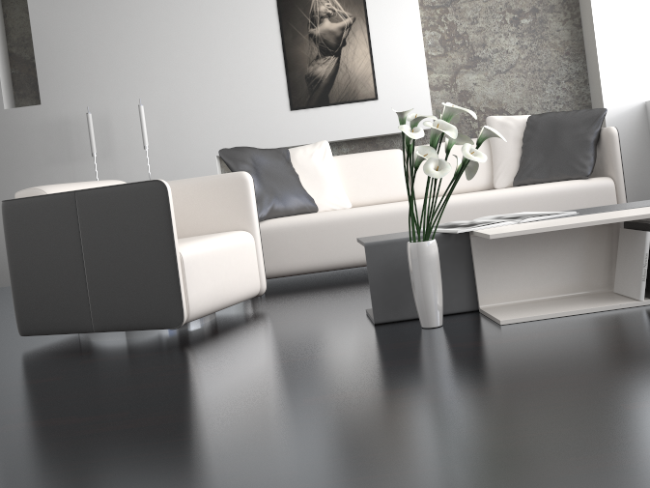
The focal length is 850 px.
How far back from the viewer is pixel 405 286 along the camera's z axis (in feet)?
10.7

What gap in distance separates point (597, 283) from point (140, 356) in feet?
5.75

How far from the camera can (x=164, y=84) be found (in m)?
7.06

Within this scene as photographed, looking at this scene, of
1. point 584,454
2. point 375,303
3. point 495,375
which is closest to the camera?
point 584,454

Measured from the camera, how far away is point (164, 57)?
705cm

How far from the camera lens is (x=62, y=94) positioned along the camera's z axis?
705 centimetres

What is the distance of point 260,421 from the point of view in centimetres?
215

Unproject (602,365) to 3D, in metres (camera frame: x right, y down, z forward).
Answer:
(0.73, 0.32, 2.27)

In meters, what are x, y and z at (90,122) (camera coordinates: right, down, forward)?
(-1.92, -0.99, 6.86)

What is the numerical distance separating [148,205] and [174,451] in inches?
64.1

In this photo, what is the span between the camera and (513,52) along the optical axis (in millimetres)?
7397

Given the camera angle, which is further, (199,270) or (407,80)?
(407,80)

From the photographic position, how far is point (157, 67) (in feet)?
23.1

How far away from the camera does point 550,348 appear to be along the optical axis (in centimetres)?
254

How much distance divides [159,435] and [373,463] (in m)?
0.64

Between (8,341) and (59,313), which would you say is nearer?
(59,313)

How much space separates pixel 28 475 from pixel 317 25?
5.66 meters

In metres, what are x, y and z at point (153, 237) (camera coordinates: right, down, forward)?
(-0.70, -0.03, 3.45)

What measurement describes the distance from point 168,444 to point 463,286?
5.09ft

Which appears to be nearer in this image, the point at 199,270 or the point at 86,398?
the point at 86,398

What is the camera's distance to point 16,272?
3.75m

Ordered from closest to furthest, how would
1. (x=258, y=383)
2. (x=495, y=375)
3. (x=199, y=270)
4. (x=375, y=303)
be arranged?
1. (x=495, y=375)
2. (x=258, y=383)
3. (x=375, y=303)
4. (x=199, y=270)

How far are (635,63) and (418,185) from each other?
2.97 metres
